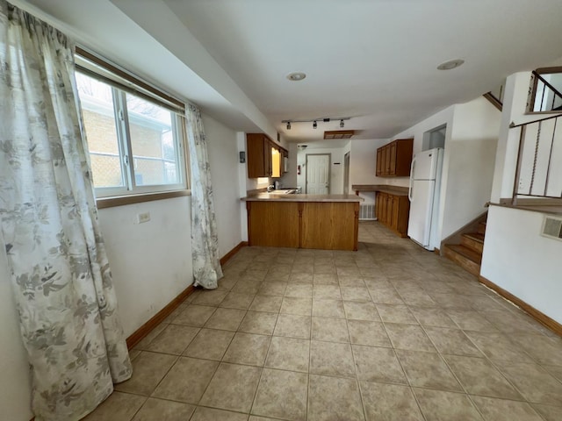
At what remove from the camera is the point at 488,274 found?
2.44 metres

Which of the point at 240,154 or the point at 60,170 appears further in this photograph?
the point at 240,154

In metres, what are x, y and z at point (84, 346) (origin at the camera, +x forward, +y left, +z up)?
(1.14, 1.07, -0.74)

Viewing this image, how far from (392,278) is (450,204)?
1.68m

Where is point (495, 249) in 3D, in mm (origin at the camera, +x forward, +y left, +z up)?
(2355, -2414, -439)

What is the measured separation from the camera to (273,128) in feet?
14.8

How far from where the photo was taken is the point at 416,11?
139 cm

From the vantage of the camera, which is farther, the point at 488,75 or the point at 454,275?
the point at 454,275

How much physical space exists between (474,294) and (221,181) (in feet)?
11.2

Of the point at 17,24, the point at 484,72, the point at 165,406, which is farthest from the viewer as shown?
the point at 484,72

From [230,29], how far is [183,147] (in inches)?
48.4

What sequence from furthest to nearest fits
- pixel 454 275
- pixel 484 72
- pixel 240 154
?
pixel 240 154, pixel 454 275, pixel 484 72

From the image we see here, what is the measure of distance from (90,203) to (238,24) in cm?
155

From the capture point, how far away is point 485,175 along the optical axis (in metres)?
3.17

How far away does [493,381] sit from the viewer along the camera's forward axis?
1313mm

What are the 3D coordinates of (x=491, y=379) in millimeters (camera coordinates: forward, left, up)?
(1325, -1330, -1069)

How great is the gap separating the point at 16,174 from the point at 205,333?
1.55 metres

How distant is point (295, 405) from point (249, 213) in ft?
9.92

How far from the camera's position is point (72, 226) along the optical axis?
1111mm

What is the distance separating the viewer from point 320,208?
3668 millimetres

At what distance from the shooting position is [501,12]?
4.60 ft

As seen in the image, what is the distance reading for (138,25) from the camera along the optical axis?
1123mm

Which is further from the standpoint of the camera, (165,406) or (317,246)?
(317,246)
